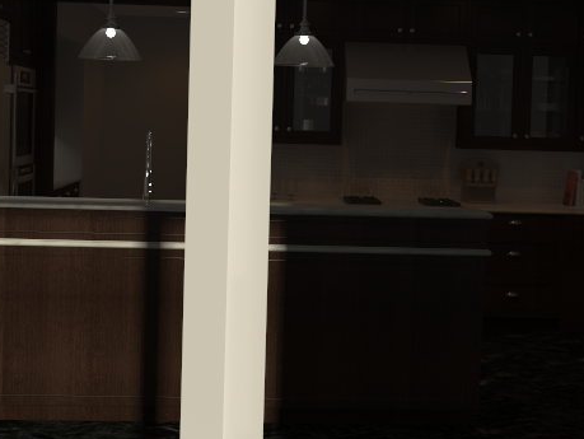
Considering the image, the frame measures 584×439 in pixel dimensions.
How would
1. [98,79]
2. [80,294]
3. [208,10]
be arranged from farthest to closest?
[98,79]
[80,294]
[208,10]

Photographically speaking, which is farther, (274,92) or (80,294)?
(274,92)

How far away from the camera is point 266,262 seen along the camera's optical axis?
175 centimetres

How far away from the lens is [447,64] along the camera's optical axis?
27.4ft

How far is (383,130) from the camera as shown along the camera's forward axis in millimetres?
8833

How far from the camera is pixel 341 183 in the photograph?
8.86 metres

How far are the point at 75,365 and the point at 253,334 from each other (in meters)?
3.99

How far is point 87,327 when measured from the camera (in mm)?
5566

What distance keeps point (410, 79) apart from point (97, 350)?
362cm

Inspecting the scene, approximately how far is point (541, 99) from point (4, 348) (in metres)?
4.74

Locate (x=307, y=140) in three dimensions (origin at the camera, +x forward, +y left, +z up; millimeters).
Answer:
(8517, -117, 601)

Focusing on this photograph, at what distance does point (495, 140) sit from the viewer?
857 cm

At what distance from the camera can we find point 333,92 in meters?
8.49

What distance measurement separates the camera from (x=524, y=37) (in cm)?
851

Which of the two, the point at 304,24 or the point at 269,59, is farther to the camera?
the point at 304,24

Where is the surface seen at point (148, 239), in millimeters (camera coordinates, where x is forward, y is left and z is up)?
(5529, 702, -97)

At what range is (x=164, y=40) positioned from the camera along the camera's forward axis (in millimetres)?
12197

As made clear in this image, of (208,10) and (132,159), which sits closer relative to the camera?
(208,10)

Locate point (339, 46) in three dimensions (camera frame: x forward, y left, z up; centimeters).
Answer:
(847, -36, 131)

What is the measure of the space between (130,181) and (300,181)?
393 cm

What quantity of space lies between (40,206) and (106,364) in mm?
838

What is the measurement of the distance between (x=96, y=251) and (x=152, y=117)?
6886mm

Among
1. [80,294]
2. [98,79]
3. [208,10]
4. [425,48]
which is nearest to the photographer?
[208,10]
